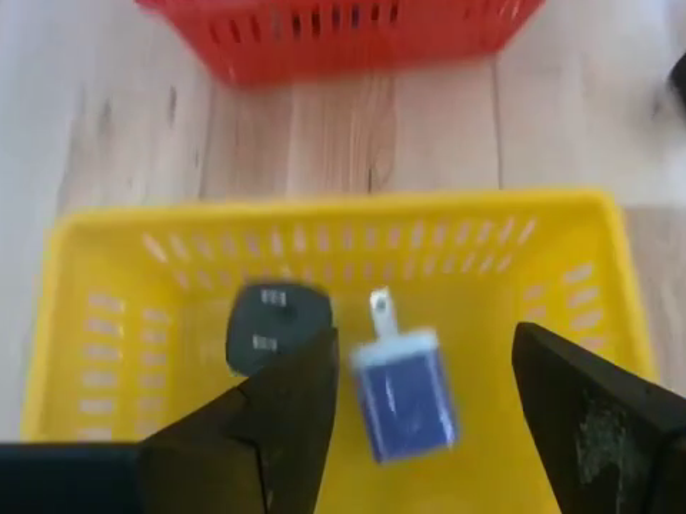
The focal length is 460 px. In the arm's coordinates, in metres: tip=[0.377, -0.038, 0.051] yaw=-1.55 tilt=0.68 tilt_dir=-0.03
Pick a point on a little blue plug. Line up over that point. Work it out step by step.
Little blue plug: at (403, 389)
Where the gripper would land: (419, 357)
Offset right in the image ≈ -0.005 m
Offset up in the image ≈ -0.009 m
Image right, in the arm's axes = (cos(yaw), sin(yaw)) = (cos(-1.55), sin(-1.55)) = (0.021, -1.000)
Image up, in the arm's axes = (-sin(yaw), cos(yaw)) = (1.000, 0.021)
Move = offset right · image right + offset up · image up = -0.005 · (0.021, -1.000) + (-0.009) · (1.000, 0.021) = (-0.009, 0.005) m
New position = tip + move = (0.377, -0.038) + (-0.009, 0.005) = (0.368, -0.033) m
Distance to move = √((-0.009)² + 0.005²) = 0.010 m
Lined up before the move (within 0.02 m)? 0.010 < 0.02, so yes
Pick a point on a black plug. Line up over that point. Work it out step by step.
Black plug: at (269, 323)
Where the gripper would land: (419, 357)
Offset right in the image ≈ -0.044 m
Offset up in the image ≈ 0.008 m
Image right, in the arm's axes = (cos(yaw), sin(yaw)) = (cos(-1.55), sin(-1.55)) = (0.021, -1.000)
Image up, in the arm's axes = (-sin(yaw), cos(yaw)) = (1.000, 0.021)
Move = offset right · image right + offset up · image up = -0.044 · (0.021, -1.000) + 0.008 · (1.000, 0.021) = (0.007, 0.044) m
New position = tip + move = (0.377, -0.038) + (0.007, 0.044) = (0.384, 0.006) m
Distance to move = √(0.007² + 0.044²) = 0.045 m
Lined up before the move (within 0.02 m)? 0.045 ≥ 0.02, so no
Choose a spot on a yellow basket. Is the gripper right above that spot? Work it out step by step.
Yellow basket: at (115, 243)
Where the gripper would land: (419, 357)
Offset right in the image ≈ -0.086 m
Offset up in the image ≈ 0.028 m
Image right, in the arm's axes = (cos(yaw), sin(yaw)) = (cos(-1.55), sin(-1.55)) = (0.021, -1.000)
Image up, in the arm's axes = (-sin(yaw), cos(yaw)) = (1.000, 0.021)
Move = offset right · image right + offset up · image up = -0.086 · (0.021, -1.000) + 0.028 · (1.000, 0.021) = (0.026, 0.087) m
New position = tip + move = (0.377, -0.038) + (0.026, 0.087) = (0.403, 0.049) m
Distance to move = √(0.026² + 0.087²) = 0.091 m
Lined up (within 0.02 m)? 0.091 ≥ 0.02, so no
